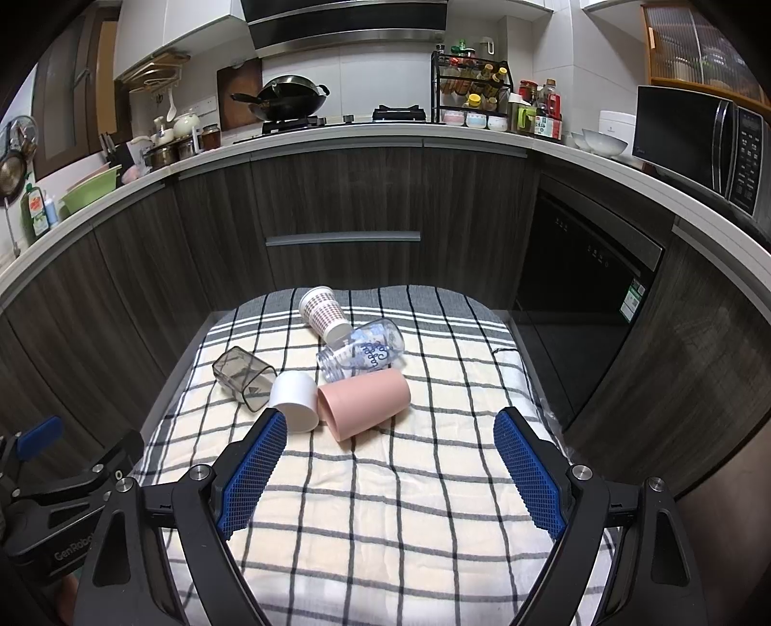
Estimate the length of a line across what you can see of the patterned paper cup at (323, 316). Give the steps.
Real span ~ 6.1 cm
Opposite edges: (309, 324), (340, 307)
Span in the image = sqrt((340 - 309)**2 + (324 - 307)**2) = 35 px
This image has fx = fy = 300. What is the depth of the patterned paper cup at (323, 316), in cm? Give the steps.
Depth = focal length * real span / span in the image = 300 * 6.1 / 35 = 52.3 cm
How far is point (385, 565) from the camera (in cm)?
24.1
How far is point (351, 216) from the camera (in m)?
0.988
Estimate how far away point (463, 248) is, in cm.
105.6
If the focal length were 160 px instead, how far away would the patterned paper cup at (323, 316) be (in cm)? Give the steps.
Depth = focal length * real span / span in the image = 160 * 6.1 / 35 = 27.9 cm
